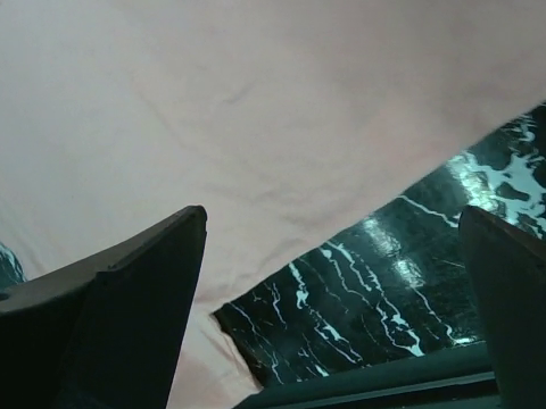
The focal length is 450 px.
how far left-right is the pink cloth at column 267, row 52 relative to the hand
Answer in a sentence. -> The left/right gap between the gripper fingers and the pink cloth measures 3.9 cm left.
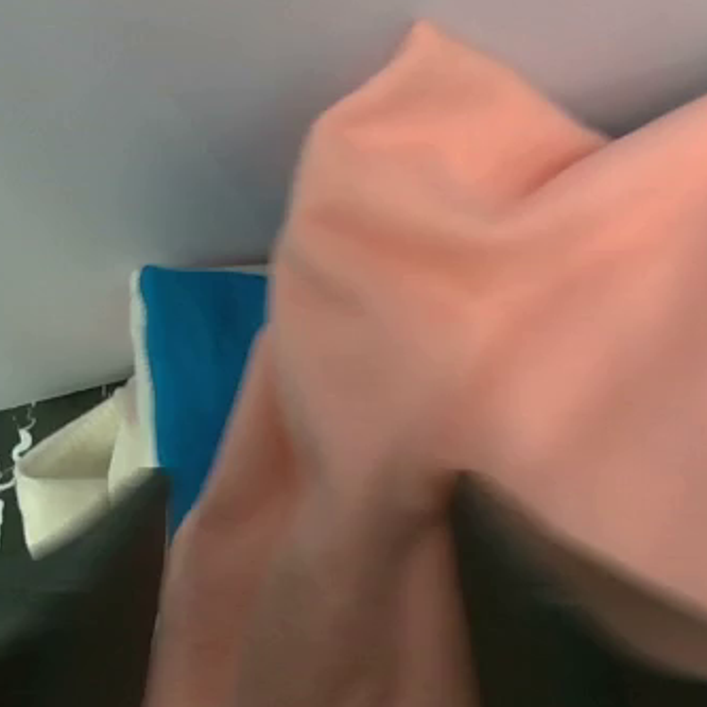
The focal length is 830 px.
how far left-right is the cloth at column 699, row 336 relative to the hand
Answer in a sentence. -> The left/right gap between the gripper fingers and the cloth at column 699, row 336 measures 7.6 cm right.
